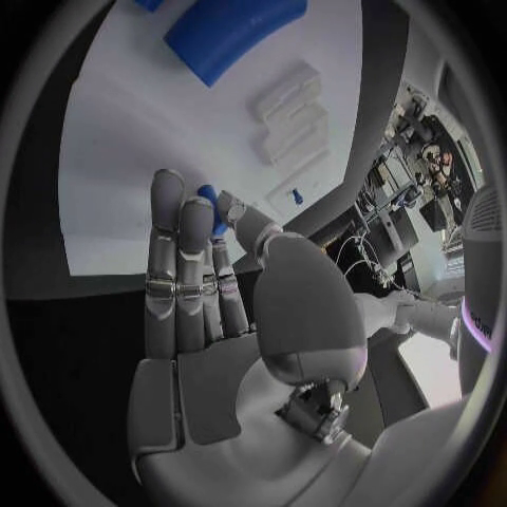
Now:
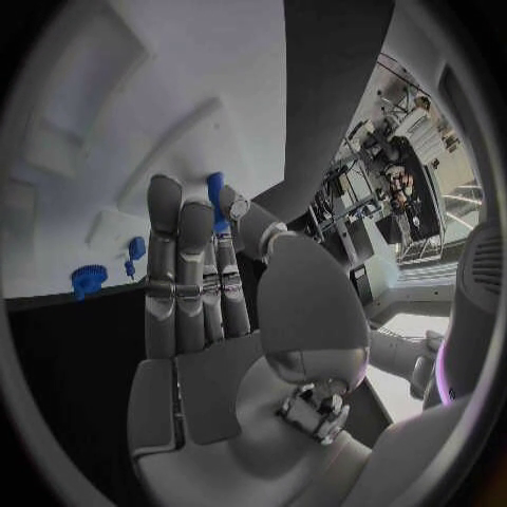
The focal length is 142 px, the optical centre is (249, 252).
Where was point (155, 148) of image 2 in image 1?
[297, 170]
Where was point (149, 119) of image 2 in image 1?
[301, 158]
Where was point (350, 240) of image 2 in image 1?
[394, 229]
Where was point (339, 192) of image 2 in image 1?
[380, 182]
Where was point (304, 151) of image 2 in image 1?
[355, 162]
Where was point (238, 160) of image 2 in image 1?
[324, 174]
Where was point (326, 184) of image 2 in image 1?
[367, 176]
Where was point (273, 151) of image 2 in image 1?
[340, 167]
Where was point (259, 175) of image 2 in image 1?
[331, 181]
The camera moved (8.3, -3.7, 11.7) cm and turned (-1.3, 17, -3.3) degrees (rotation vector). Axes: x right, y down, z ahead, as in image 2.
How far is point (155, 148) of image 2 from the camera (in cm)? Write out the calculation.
Match in image 1: (297, 170)
Lens distortion: too large to triangulate
Depth by eye ~ 7.7 cm
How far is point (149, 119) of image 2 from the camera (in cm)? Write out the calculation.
Match in image 1: (301, 158)
Lens distortion: too large to triangulate
Depth by eye ~ 5.8 cm
